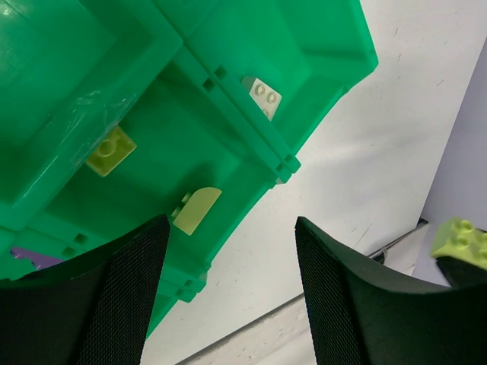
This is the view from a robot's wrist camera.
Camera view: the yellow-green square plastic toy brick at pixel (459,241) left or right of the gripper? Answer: right
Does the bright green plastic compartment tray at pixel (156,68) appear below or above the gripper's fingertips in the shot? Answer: above
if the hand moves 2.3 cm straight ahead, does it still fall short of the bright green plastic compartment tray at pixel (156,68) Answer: yes
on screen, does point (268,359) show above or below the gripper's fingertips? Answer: below
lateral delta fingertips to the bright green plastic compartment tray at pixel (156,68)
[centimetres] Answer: left by 3.6 cm
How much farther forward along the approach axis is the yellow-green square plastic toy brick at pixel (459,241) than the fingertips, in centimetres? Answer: 1.8 cm
